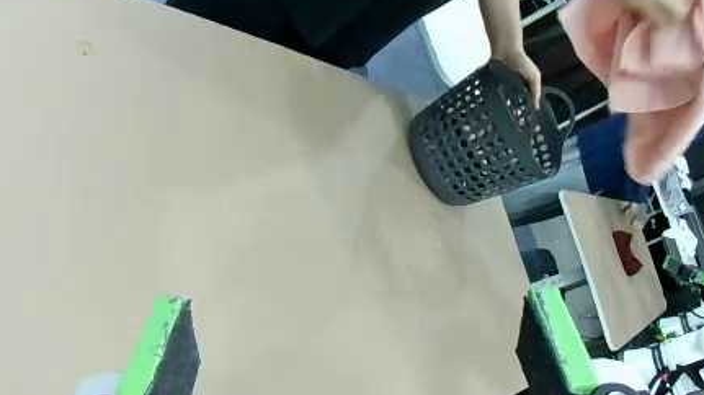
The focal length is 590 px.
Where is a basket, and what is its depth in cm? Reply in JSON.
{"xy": [484, 142], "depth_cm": 96.6}
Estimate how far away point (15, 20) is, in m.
0.53
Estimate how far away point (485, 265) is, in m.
1.08
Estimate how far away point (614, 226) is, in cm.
234.0
